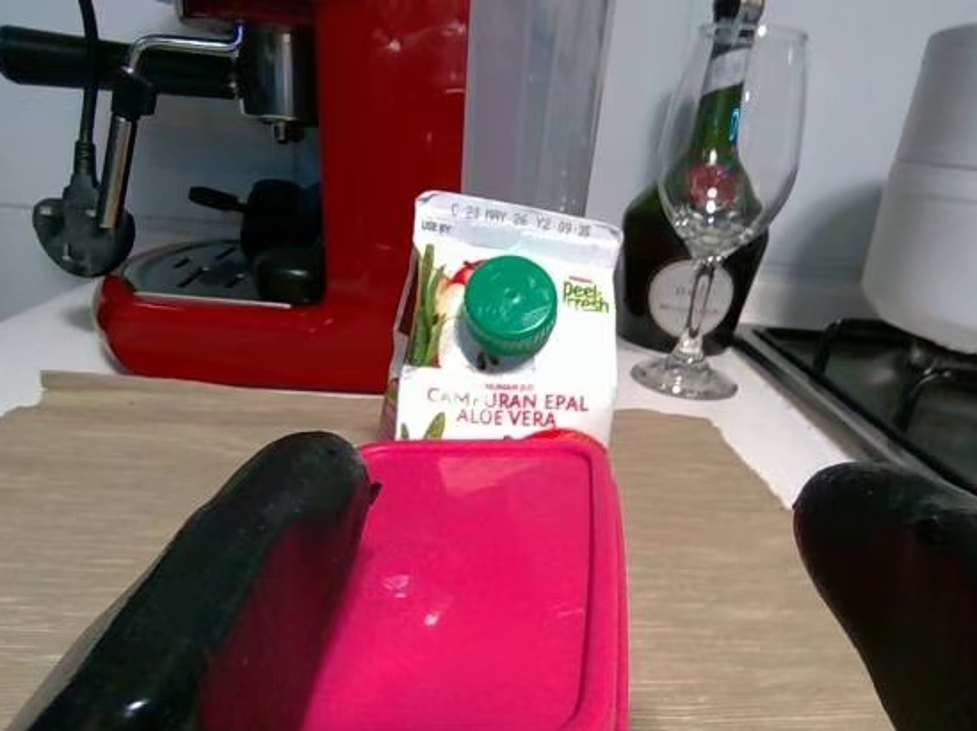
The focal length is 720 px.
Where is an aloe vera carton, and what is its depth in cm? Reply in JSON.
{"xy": [502, 345], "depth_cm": 21.4}
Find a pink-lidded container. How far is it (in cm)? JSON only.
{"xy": [477, 621], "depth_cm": 10.5}
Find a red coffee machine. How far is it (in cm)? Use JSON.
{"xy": [301, 194], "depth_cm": 51.1}
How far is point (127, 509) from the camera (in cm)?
24.8
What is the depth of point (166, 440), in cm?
29.8
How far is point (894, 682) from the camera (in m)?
0.08
